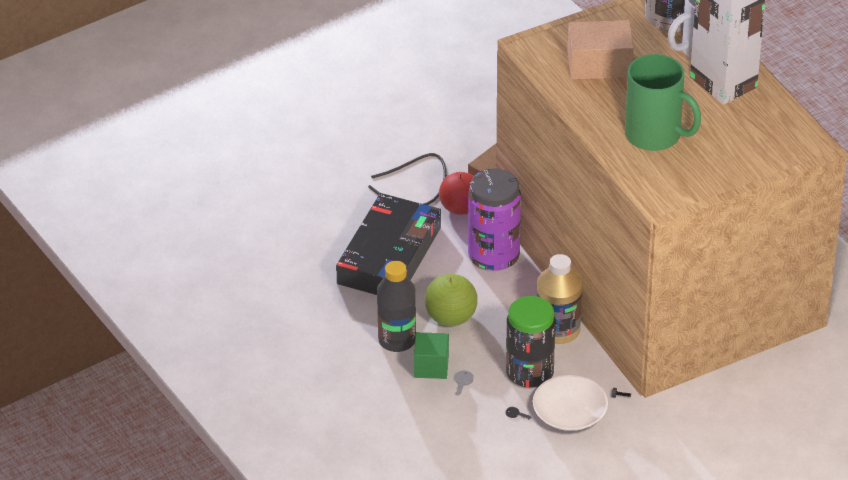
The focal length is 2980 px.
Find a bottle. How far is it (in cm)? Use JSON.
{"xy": [396, 309], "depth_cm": 426.3}
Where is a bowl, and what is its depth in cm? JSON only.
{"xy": [570, 402], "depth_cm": 424.1}
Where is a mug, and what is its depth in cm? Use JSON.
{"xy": [657, 103], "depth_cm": 407.1}
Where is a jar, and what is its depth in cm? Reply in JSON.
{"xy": [494, 219], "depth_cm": 436.5}
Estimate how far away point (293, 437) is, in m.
4.201
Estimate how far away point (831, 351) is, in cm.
431.6
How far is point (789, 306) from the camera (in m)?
4.280
